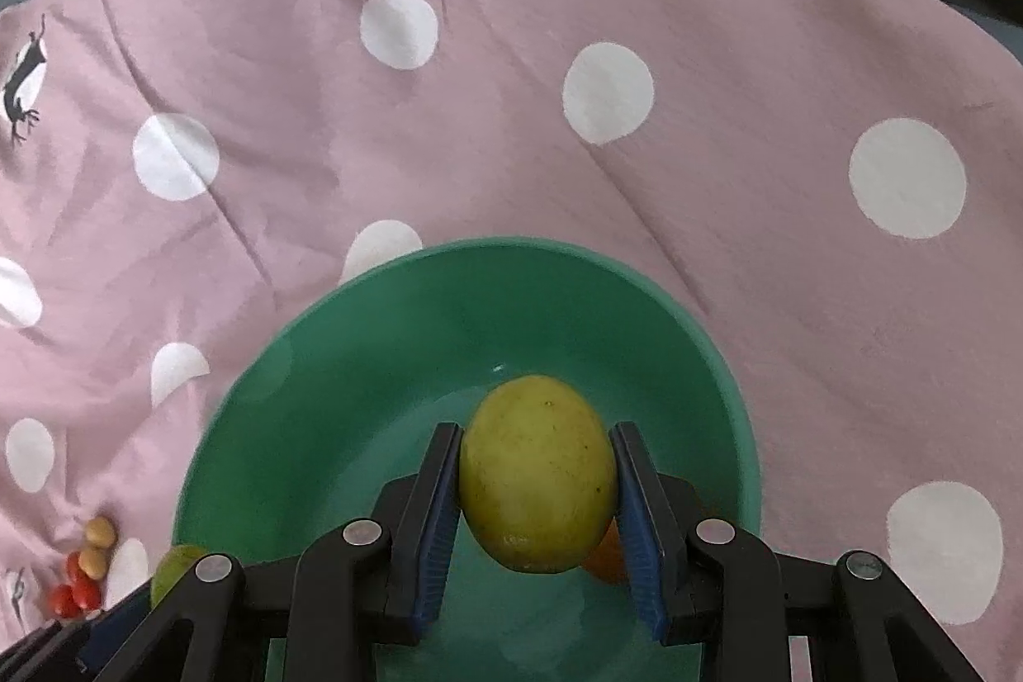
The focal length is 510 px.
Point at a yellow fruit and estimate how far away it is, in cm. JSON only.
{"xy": [537, 487], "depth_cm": 9.2}
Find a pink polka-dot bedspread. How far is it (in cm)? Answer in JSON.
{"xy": [509, 2], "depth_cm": 31.7}
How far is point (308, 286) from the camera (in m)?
0.35
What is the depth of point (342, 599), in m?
0.06
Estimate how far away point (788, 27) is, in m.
0.24
